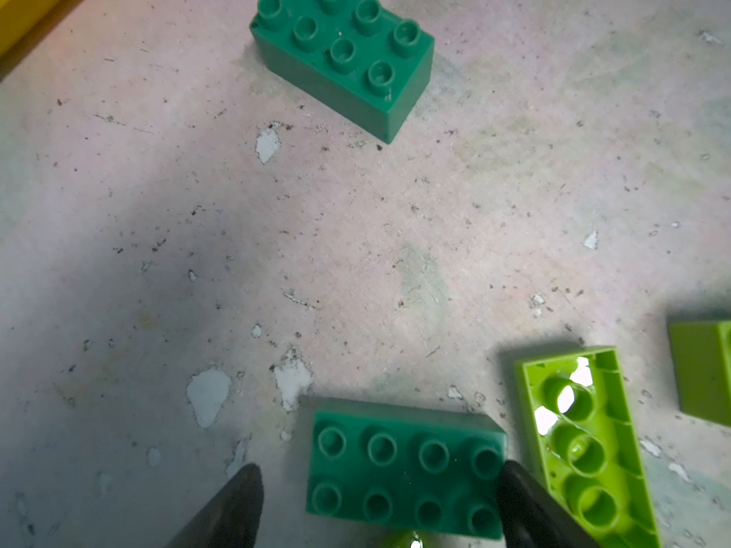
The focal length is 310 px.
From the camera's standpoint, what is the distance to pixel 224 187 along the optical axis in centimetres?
13.8

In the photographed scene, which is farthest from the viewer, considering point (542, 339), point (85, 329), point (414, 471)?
point (85, 329)

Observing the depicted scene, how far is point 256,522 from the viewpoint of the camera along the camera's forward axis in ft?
0.278

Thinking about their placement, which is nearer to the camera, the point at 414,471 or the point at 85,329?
the point at 414,471

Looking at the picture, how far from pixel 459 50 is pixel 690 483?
181 millimetres

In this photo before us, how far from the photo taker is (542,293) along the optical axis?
0.117 m

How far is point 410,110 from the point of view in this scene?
5.18 inches

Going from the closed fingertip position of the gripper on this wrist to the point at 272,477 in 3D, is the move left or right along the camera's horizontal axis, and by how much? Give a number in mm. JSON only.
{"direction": "left", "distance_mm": 39}

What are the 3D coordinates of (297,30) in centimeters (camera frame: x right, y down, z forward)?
(-2.4, -8.1, 11.9)

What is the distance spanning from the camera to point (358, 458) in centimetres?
9.4

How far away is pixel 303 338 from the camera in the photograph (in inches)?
4.91

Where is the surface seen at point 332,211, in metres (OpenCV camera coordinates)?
(-0.014, -0.024, 0.131)

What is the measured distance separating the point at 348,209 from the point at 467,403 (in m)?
0.087

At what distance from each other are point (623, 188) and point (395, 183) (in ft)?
0.297

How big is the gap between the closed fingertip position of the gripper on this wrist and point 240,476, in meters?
0.039

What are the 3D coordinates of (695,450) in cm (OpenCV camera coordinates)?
(12.2, 6.0, 10.4)

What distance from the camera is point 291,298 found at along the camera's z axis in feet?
0.419

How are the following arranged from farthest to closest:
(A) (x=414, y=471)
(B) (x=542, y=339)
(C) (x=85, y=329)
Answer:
(C) (x=85, y=329) → (B) (x=542, y=339) → (A) (x=414, y=471)

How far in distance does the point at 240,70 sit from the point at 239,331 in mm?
108

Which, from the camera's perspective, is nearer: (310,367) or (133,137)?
(310,367)

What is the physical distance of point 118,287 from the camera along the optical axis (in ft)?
0.448

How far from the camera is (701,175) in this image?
0.118 m

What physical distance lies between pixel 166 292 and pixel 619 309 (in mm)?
183

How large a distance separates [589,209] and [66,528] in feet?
0.802

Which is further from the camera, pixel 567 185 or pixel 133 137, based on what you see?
pixel 133 137

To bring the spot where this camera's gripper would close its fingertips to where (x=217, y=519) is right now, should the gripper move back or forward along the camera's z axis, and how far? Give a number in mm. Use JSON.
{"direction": "back", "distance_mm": 21}

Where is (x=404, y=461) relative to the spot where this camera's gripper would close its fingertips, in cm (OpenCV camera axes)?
(0.9, -0.3, 0.2)
